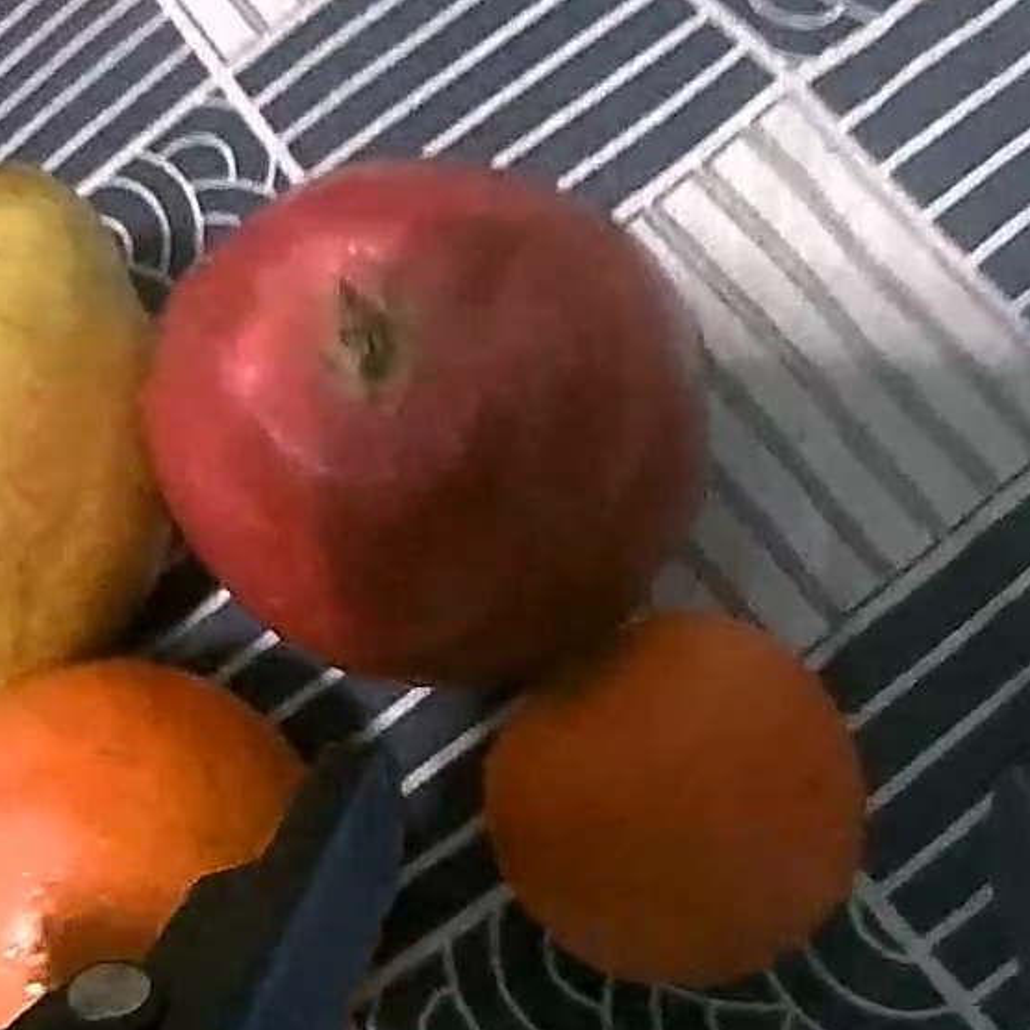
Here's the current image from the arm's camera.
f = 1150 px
between the small orange at (677, 795) and the red apple, the smaller one irl is the small orange.
Since the red apple won't move, the small orange at (677, 795) must go to the left in the image to meet it.
Considering only the image's vertical axis, the way the red apple lies from the small orange at (677, 795) is up.
